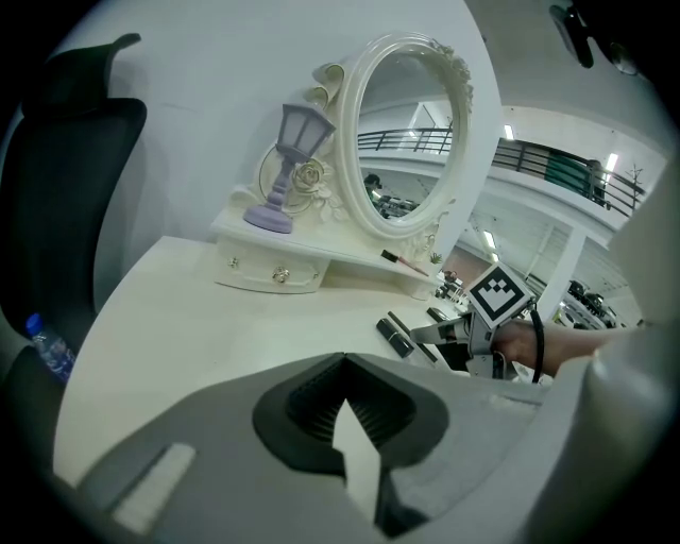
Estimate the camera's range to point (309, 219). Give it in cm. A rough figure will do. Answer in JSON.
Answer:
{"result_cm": 33}
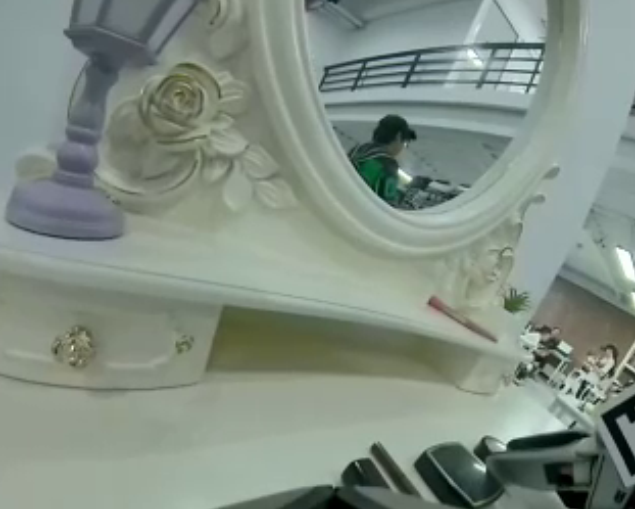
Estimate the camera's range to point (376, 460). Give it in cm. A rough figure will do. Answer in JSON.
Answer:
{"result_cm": 20}
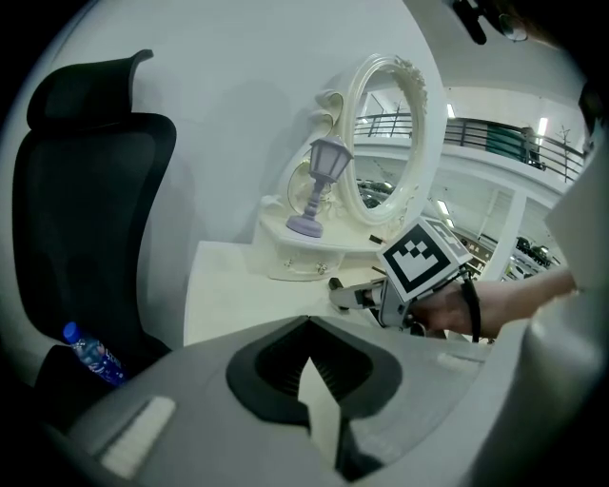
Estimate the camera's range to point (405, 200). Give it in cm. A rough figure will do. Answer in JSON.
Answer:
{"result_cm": 57}
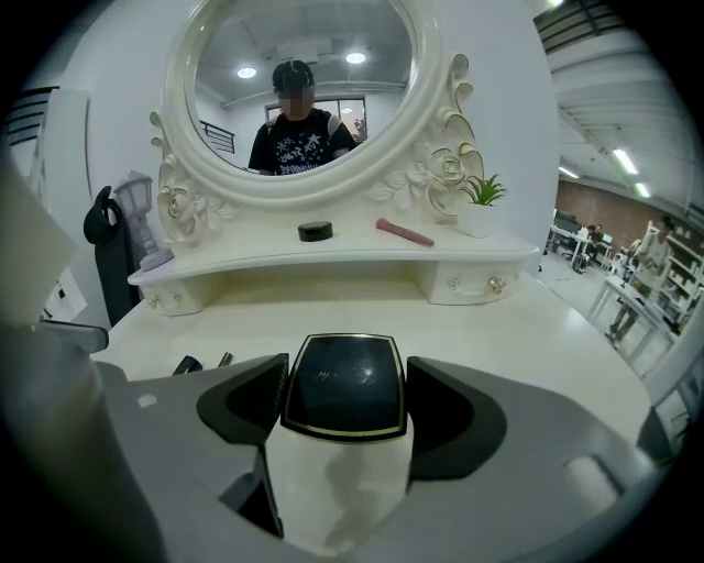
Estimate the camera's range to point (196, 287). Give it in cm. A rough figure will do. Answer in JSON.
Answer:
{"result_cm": 22}
